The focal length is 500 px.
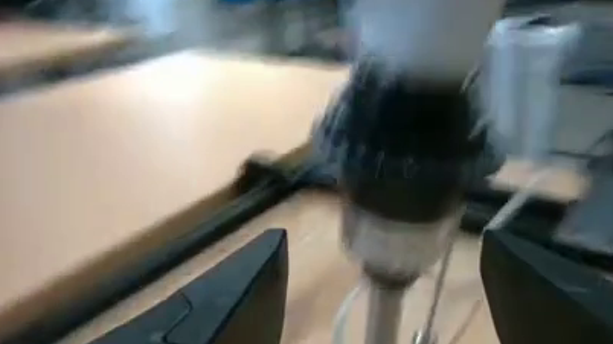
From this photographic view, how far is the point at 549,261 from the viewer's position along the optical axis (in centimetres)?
8.5

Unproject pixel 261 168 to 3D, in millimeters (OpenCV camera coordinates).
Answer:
(-55, -5, 629)

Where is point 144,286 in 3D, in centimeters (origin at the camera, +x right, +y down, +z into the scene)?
(-14.7, 10.5, 46.2)

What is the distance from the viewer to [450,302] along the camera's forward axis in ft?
1.314

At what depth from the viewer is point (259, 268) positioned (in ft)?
0.276

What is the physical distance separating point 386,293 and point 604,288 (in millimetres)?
67

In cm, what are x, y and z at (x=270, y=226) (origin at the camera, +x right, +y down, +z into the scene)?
(-3.8, 5.9, 54.7)

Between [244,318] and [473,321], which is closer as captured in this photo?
[244,318]

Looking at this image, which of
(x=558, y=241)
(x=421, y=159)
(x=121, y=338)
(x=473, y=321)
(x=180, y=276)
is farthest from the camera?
(x=180, y=276)

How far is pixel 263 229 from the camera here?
540 mm

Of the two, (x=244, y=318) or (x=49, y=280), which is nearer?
(x=244, y=318)

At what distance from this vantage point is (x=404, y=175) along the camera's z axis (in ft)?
0.361

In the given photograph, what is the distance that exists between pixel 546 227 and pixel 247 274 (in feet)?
1.436

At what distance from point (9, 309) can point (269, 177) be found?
11.68 inches

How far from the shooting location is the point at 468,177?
0.113m

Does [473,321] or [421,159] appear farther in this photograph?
[473,321]

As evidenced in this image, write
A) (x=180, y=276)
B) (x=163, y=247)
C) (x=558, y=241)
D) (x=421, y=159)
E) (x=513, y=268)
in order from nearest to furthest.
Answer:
(x=513, y=268)
(x=421, y=159)
(x=558, y=241)
(x=180, y=276)
(x=163, y=247)

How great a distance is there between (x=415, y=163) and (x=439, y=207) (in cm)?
1.3

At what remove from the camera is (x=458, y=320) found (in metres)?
0.379

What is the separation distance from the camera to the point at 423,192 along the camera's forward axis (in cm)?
11.1

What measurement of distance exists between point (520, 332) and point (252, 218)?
1.595 ft

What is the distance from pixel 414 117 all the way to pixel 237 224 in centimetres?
45.8

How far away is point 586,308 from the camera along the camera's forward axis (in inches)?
2.63
